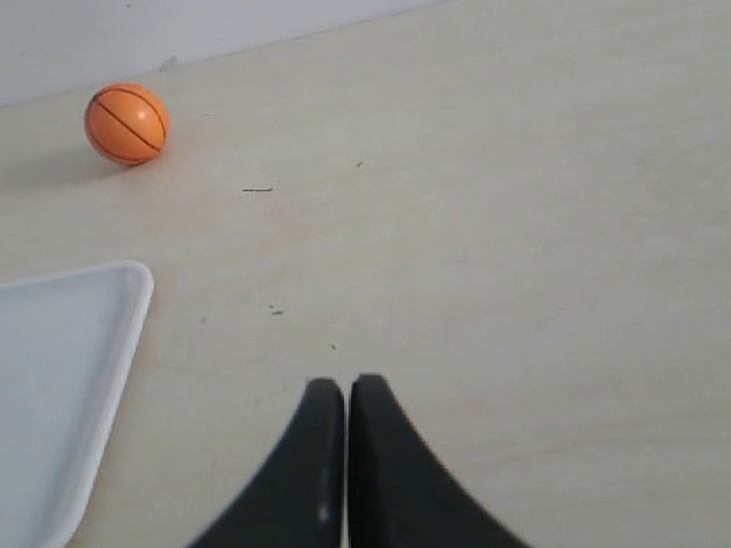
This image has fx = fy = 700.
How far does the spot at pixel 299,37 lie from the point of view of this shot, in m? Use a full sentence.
The spot at pixel 299,37 lies at roughly 0.654 m from the camera.
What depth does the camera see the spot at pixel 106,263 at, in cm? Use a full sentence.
The camera sees the spot at pixel 106,263 at a depth of 43.9 cm.
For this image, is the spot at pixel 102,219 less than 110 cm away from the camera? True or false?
True
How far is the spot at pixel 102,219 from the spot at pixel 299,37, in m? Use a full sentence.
The segment joining the spot at pixel 102,219 and the spot at pixel 299,37 has a length of 0.279 m.
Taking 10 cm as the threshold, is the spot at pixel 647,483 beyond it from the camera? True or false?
True
